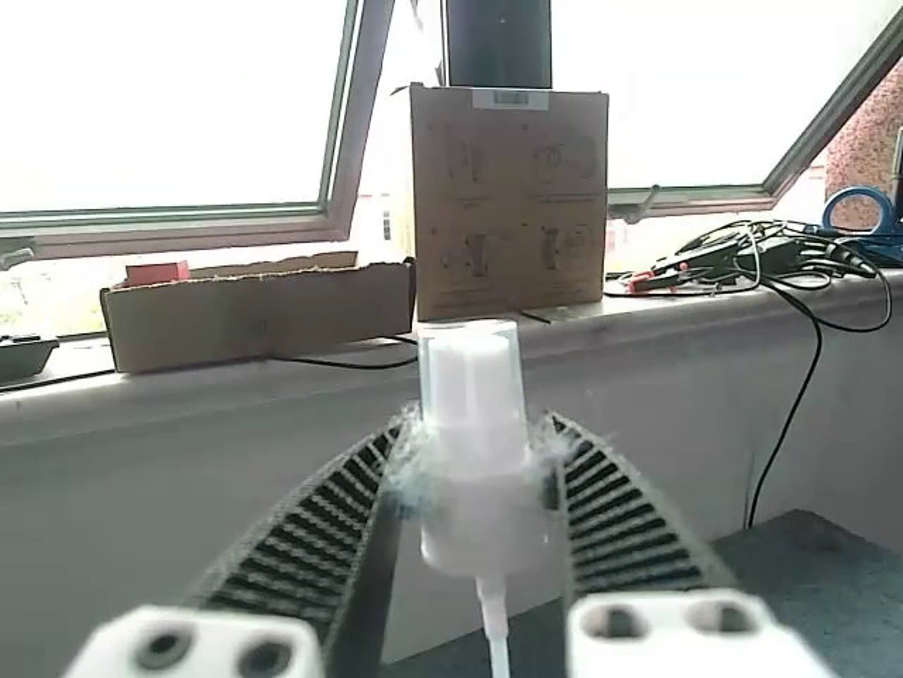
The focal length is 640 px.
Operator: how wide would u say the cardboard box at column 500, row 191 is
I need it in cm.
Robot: 19.1 centimeters
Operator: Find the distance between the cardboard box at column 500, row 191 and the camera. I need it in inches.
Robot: 20.8 inches
